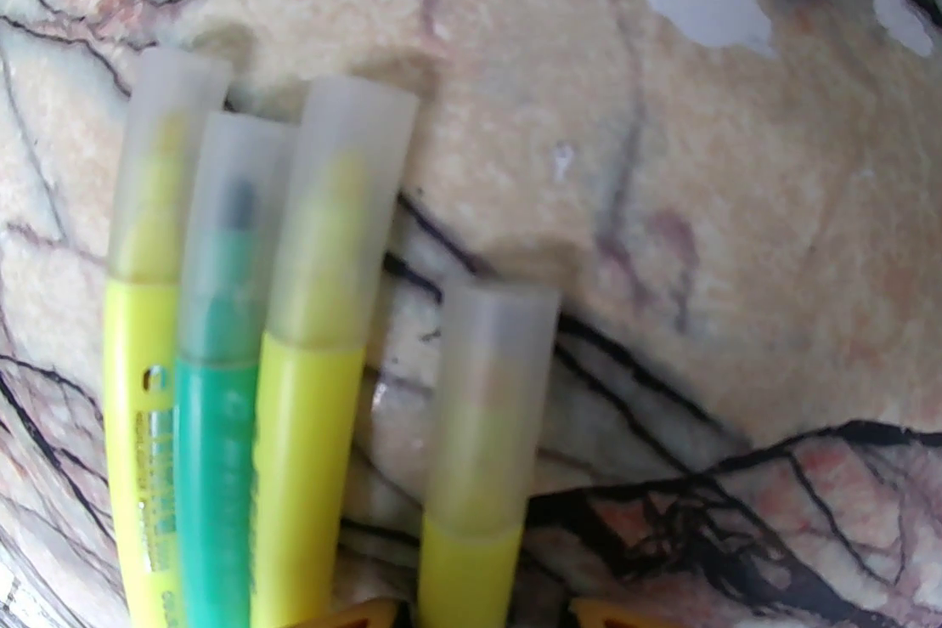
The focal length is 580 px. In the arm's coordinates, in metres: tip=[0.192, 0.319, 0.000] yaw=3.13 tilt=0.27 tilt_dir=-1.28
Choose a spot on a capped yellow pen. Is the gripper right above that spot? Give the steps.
Capped yellow pen: at (471, 555)
Spot straight below the gripper: (502, 580)
Offset right in the picture ≈ -0.003 m
Offset up in the picture ≈ 0.017 m
Picture right, in the arm's axes = (cos(yaw), sin(yaw)) = (cos(3.13), sin(3.13)) = (-1.000, 0.012)
Picture up, in the arm's axes = (-sin(yaw), cos(yaw)) = (-0.012, -1.000)
Move = offset right · picture right + offset up · picture up = -0.003 · (-1.000, 0.012) + 0.017 · (-0.012, -1.000) = (0.003, -0.017) m
Target = tip + move = (0.192, 0.319) + (0.003, -0.017) = (0.195, 0.302) m
Length of the move = √(0.003² + (-0.017)²) = 0.017 m
Lined up (within 0.02 m)? 0.017 < 0.02, so yes
